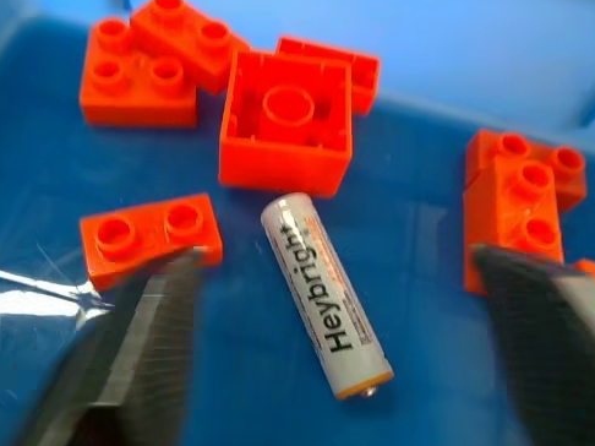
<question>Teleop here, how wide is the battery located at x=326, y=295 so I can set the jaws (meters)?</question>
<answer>Around 0.015 m</answer>
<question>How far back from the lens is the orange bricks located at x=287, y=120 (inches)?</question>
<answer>Around 5.4 in</answer>
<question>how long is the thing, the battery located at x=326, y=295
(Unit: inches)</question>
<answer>Around 2.1 in</answer>
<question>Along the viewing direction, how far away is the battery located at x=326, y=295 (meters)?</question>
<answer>Around 0.124 m</answer>
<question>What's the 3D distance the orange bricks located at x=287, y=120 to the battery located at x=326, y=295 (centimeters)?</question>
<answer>Around 5.1 cm</answer>
